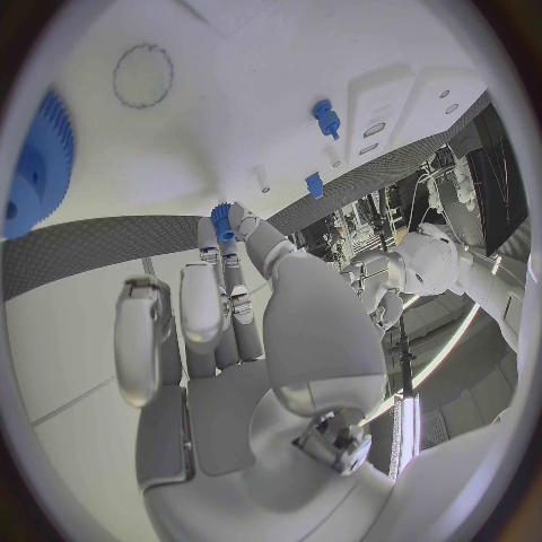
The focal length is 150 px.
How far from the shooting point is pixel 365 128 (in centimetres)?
9.6

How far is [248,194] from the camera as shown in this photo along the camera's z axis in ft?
0.557

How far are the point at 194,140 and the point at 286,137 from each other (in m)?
0.068

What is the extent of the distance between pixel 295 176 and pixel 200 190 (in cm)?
11.4

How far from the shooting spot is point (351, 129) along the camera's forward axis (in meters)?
0.098

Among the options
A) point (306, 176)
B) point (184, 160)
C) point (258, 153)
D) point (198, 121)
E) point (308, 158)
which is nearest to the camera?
point (198, 121)

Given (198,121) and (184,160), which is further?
(184,160)

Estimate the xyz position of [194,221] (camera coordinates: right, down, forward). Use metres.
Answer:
(-0.087, -0.049, 0.174)

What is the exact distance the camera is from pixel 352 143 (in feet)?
0.387

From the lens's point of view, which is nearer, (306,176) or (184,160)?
(184,160)

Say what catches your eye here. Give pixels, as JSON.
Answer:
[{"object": "blue gear", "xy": [41, 164]}]

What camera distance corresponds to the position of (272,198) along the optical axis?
0.211 metres

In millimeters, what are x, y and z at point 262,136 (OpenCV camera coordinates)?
(-2, -76, 91)

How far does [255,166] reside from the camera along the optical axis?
123 mm

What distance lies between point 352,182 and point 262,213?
0.215 metres

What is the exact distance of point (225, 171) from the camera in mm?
111

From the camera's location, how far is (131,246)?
138 millimetres

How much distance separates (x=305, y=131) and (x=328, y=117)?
0.086 ft
